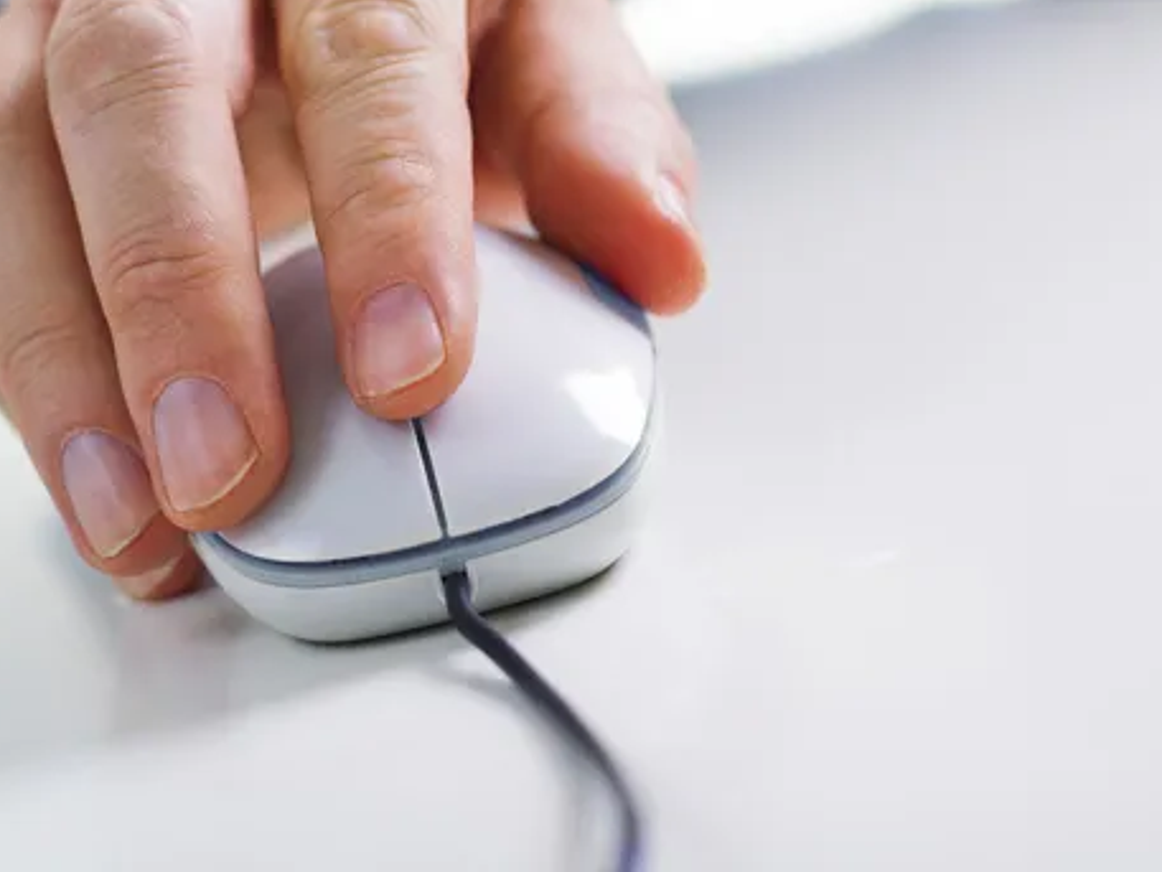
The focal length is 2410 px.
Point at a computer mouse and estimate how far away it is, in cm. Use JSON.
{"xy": [448, 463], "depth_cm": 32.6}
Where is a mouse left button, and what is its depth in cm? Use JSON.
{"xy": [331, 451], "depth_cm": 33.1}
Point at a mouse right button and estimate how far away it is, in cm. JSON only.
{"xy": [540, 392], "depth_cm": 33.4}
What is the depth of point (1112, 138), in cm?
44.5
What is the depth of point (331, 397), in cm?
33.7
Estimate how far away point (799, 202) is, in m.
0.45
